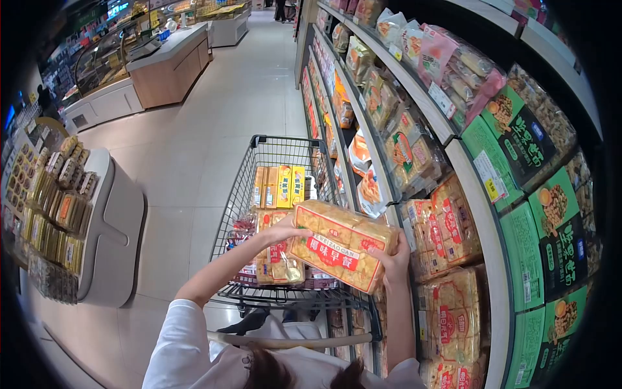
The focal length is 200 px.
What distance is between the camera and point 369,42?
56.0 cm

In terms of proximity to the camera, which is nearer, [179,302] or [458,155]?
[179,302]

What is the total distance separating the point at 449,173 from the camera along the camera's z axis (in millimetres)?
426

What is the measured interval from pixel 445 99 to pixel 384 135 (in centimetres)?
31.8

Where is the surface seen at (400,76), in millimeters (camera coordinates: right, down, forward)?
(276, -334, 448)

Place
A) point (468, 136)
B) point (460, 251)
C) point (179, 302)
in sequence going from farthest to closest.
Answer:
point (460, 251) > point (468, 136) > point (179, 302)

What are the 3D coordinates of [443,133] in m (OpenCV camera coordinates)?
(0.290, -0.123, 0.326)

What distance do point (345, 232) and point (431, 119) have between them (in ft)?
1.043

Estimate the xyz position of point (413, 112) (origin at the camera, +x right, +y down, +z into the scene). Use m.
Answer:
(0.343, -0.255, 0.522)

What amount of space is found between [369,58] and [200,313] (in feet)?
3.411

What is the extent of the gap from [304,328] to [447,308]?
0.377m

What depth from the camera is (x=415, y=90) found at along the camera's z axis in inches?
15.87

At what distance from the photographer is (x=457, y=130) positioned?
0.316 meters

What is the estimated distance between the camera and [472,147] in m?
0.278

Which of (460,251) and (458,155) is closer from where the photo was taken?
(458,155)

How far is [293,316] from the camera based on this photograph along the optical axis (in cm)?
111.1

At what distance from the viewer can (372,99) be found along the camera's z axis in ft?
2.227

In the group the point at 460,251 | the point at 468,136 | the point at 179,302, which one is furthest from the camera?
the point at 460,251

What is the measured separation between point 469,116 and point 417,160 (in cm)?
22.0

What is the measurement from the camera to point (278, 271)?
0.537 m

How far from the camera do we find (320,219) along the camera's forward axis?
41.0 cm

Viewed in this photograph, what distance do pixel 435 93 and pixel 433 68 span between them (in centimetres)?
6.5

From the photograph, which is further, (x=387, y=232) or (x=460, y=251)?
(x=460, y=251)
